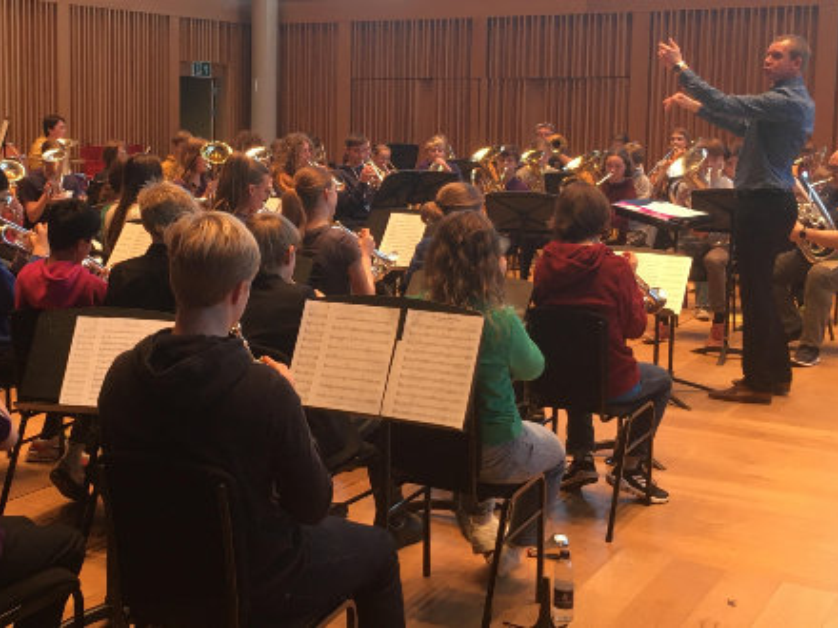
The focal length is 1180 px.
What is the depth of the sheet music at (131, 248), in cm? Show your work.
Edges: (130, 222), (108, 269)
Physical size ≈ 21.9 cm
Size in the image = √((130 − 108)² + (269 − 222)²) = 52 px
Distance from the camera = focal length × physical size ÷ size in the image = 1180 × 21.9 ÷ 52 = 497.0 cm
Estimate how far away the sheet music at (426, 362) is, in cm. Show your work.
Edges: (443, 312), (422, 424)
Physical size ≈ 28.5 cm
Size in the image = √((443 − 422)² + (424 − 312)²) = 114 px
Distance from the camera = focal length × physical size ÷ size in the image = 1180 × 28.5 ÷ 114 = 295.0 cm
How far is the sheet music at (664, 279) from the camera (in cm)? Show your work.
Edges: (675, 254), (675, 313)
Physical size ≈ 27.2 cm
Size in the image = 313 − 254 = 59 px
Distance from the camera = focal length × physical size ÷ size in the image = 1180 × 27.2 ÷ 59 = 544.0 cm
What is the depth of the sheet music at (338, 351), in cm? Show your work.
Edges: (351, 303), (335, 410)
Physical size ≈ 27.6 cm
Size in the image = √((351 − 335)² + (410 − 303)²) = 108 px
Distance from the camera = focal length × physical size ÷ size in the image = 1180 × 27.6 ÷ 108 = 301.6 cm
